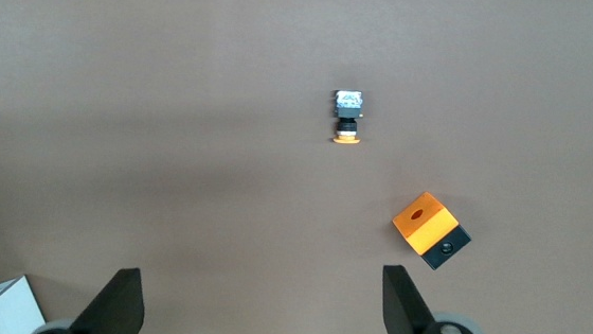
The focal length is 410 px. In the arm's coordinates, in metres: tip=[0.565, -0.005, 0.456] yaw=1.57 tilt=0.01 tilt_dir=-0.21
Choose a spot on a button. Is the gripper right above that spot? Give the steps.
Button: pixel (347, 118)
Where the gripper would land: (280, 125)
Error right in the image ≈ 0.097 m
Error up in the image ≈ 0.013 m
Image right, in the arm's axes = (cos(yaw), sin(yaw)) = (cos(1.57), sin(1.57)) = (0.001, 1.000)
Image up, in the arm's axes = (-sin(yaw), cos(yaw)) = (-1.000, 0.001)
Move = error right × image right + error up × image up = 0.097 × (0.001, 1.000) + 0.013 × (-1.000, 0.001) = (-0.013, 0.097) m
Goal = tip + move = (0.565, -0.005) + (-0.013, 0.097) = (0.552, 0.092) m
Distance to move = √((-0.013)² + 0.097²) = 0.098 m
Lined up (within 0.02 m)? 0.098 ≥ 0.02, so no
